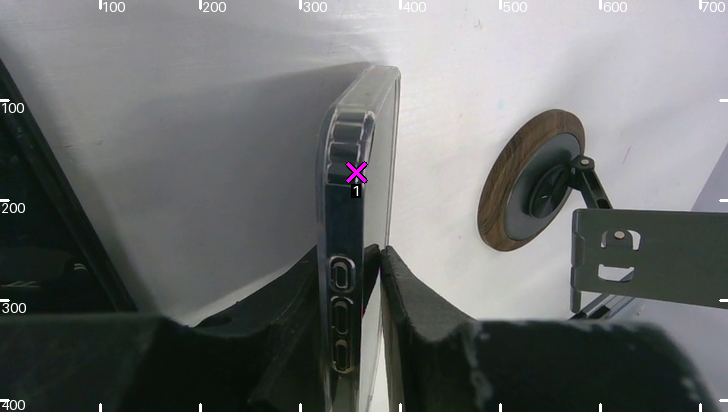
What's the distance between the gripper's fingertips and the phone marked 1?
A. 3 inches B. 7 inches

A.

